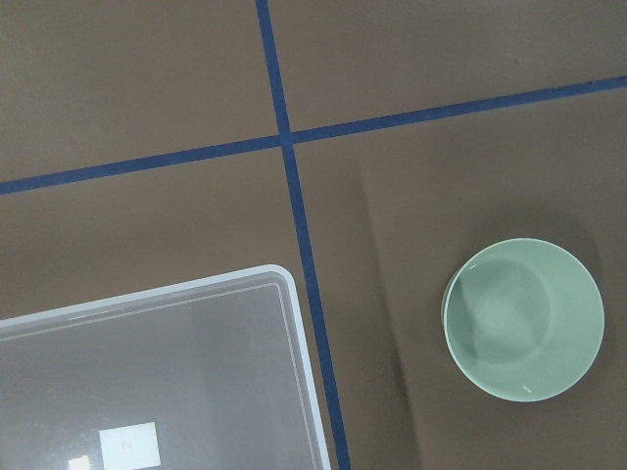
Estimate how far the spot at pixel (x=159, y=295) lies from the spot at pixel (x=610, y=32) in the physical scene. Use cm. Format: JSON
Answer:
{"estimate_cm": 43.7}
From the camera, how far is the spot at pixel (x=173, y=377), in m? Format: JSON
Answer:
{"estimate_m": 0.362}
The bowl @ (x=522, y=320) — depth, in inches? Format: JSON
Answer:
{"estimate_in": 14.6}
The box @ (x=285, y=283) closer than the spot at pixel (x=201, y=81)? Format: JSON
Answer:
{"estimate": true}
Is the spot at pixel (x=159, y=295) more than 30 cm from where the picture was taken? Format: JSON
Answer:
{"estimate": true}
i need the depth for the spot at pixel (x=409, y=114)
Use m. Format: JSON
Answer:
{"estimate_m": 0.379}
